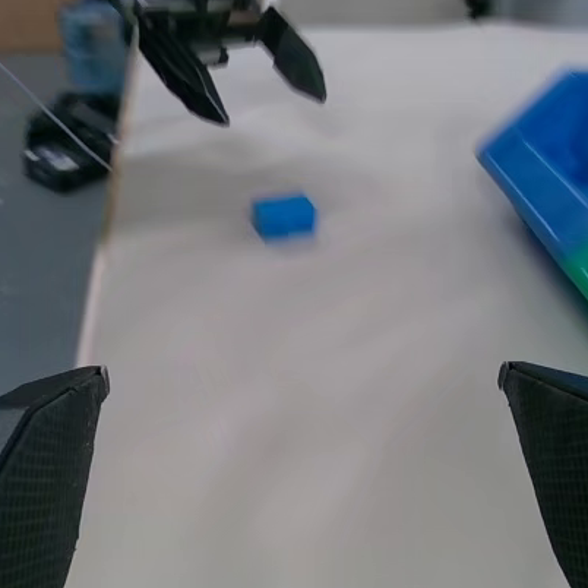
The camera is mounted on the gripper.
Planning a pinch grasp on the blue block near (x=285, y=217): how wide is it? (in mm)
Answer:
21
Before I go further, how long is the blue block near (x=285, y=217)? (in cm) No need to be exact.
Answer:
3
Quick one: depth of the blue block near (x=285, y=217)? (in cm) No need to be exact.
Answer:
31
